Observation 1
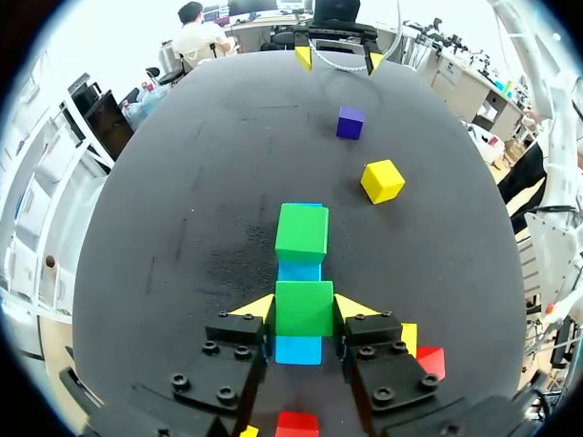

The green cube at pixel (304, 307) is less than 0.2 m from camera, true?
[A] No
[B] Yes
[B]

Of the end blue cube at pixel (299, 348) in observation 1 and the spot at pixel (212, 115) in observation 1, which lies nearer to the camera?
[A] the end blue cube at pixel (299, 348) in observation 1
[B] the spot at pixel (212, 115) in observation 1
[A]

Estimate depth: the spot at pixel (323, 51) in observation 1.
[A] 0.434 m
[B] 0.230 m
[A]

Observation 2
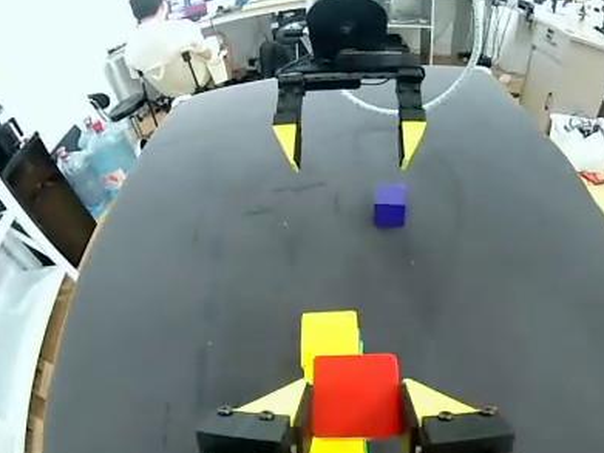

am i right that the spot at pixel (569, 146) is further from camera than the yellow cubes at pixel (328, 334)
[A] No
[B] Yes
[B]

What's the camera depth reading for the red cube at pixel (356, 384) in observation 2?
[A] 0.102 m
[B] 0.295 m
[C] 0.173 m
[A]

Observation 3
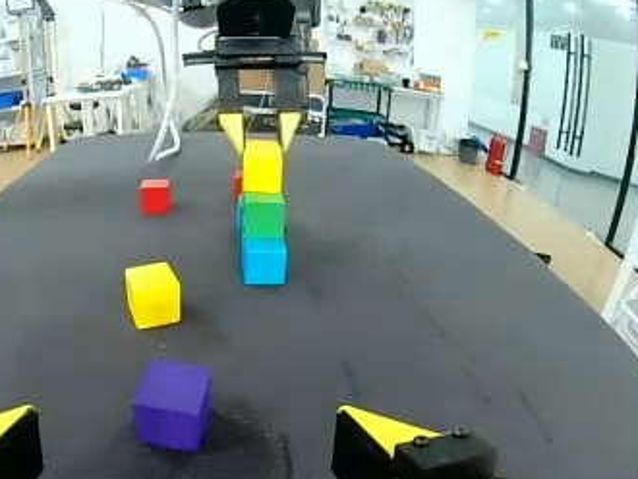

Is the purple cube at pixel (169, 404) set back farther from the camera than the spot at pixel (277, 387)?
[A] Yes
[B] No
[B]

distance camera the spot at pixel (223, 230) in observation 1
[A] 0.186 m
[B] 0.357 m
[A]

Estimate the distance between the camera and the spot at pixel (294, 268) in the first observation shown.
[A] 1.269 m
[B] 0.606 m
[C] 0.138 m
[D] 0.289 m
[C]

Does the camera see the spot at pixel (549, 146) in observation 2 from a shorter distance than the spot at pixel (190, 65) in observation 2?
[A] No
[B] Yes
[B]

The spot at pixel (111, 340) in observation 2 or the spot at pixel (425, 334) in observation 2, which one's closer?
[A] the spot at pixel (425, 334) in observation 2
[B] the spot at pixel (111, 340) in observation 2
[A]

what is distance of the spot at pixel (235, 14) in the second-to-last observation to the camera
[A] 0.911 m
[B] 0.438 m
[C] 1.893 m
[C]

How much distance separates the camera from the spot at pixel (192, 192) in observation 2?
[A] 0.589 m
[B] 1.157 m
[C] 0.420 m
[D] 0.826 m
[C]

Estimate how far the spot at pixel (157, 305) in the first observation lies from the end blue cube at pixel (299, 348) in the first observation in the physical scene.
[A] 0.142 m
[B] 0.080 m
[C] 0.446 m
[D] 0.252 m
[A]

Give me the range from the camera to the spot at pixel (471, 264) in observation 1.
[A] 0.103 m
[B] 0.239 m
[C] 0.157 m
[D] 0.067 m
[C]

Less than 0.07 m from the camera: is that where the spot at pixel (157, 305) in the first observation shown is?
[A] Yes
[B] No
[B]

